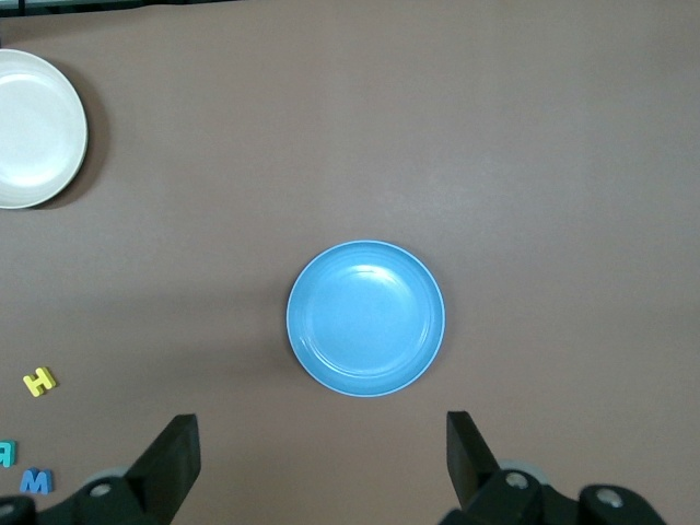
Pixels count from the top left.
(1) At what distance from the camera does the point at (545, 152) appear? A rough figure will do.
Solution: 54 centimetres
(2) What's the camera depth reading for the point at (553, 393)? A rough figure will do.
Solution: 55 centimetres
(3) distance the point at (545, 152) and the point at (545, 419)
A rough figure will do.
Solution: 35 centimetres
